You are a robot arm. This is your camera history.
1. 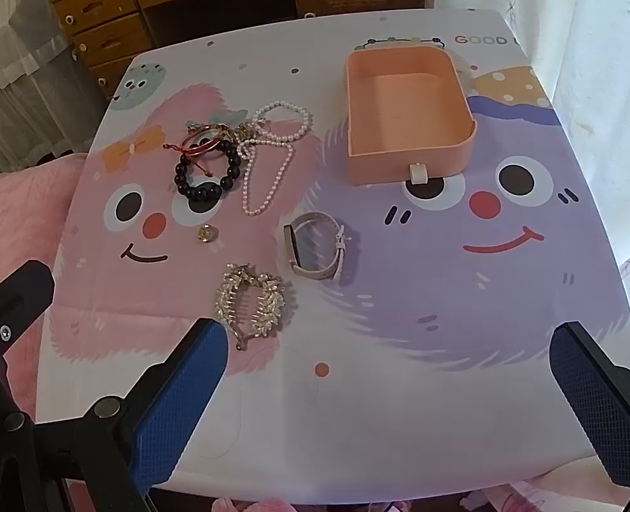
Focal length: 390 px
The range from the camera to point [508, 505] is 12.2 inches.
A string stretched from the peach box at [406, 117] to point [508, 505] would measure 18.5 inches.
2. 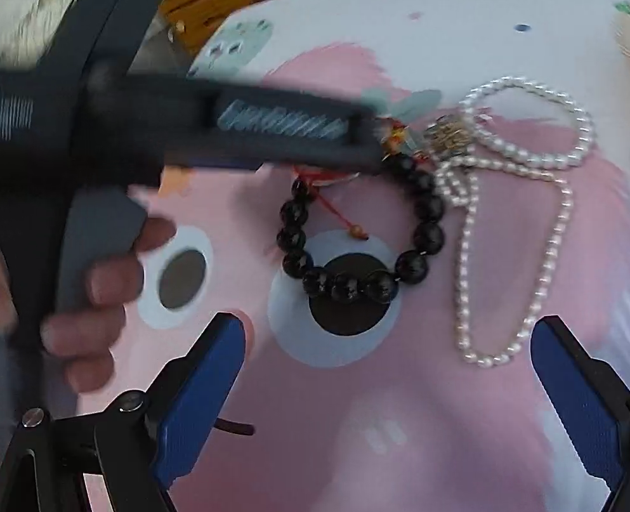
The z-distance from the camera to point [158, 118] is 3.9 inches.
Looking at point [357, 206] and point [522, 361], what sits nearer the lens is point [522, 361].
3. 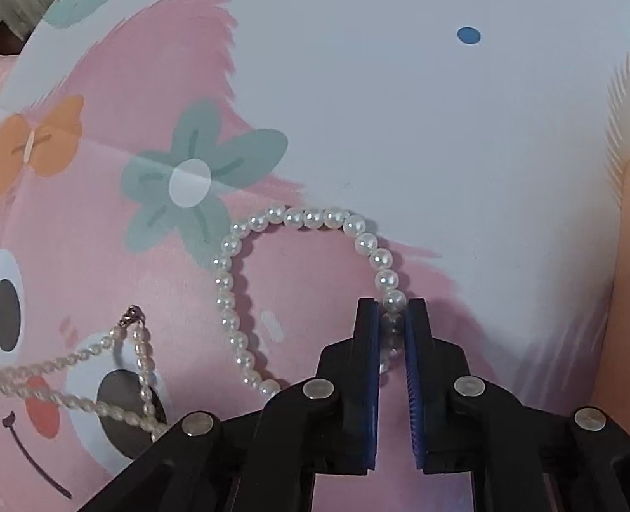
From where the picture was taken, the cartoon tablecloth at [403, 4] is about 6.0 inches away.
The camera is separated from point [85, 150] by 7.0 inches.
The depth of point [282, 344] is 5.5 inches.
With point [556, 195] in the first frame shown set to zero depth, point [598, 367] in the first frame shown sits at -12.0 inches.
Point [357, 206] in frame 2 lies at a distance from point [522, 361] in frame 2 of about 4.9 inches.
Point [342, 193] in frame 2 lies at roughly 9.1 inches from the camera.
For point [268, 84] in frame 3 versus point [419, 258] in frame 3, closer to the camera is point [419, 258] in frame 3.
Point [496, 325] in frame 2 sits 6.4 inches from the camera.
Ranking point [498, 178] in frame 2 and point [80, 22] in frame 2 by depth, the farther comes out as point [498, 178] in frame 2.
